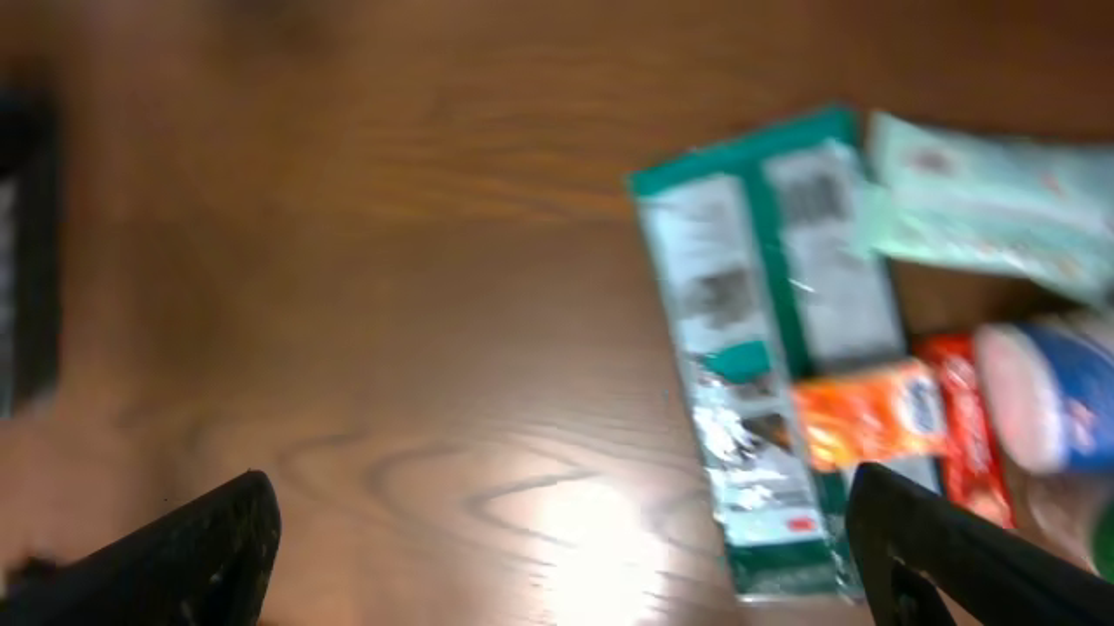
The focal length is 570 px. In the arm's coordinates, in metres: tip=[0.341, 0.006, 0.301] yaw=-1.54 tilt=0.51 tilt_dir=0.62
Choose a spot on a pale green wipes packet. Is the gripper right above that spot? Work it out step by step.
Pale green wipes packet: at (987, 206)
Going straight down, the gripper lands at: (685, 357)
Offset right in the image ≈ 0.165 m
Offset up in the image ≈ 0.091 m
Image right, in the arm's axes = (cos(yaw), sin(yaw)) = (cos(-1.54), sin(-1.54)) = (0.031, -1.000)
Image up, in the arm's axes = (-sin(yaw), cos(yaw)) = (1.000, 0.031)
Move = offset right × image right + offset up × image up = 0.165 × (0.031, -1.000) + 0.091 × (1.000, 0.031) = (0.096, -0.162) m
New position = tip + move = (0.341, 0.006) + (0.096, -0.162) = (0.437, -0.156) m
Distance to move = √(0.096² + (-0.162)²) = 0.188 m
Lined up (within 0.02 m)? 0.188 ≥ 0.02, so no
